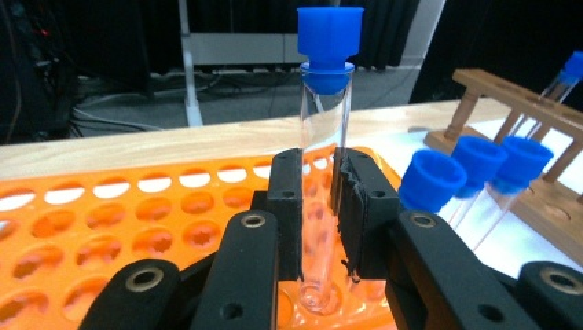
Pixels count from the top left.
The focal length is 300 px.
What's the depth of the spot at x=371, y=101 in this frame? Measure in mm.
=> That's 1970 mm.
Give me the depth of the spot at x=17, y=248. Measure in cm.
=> Estimated at 13.1 cm.
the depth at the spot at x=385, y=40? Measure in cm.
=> About 236.0 cm from the camera.
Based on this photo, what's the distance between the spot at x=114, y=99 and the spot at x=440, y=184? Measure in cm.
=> I get 187.8 cm.
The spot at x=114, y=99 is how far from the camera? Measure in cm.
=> Close to 162.4 cm.
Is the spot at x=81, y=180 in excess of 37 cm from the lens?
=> no
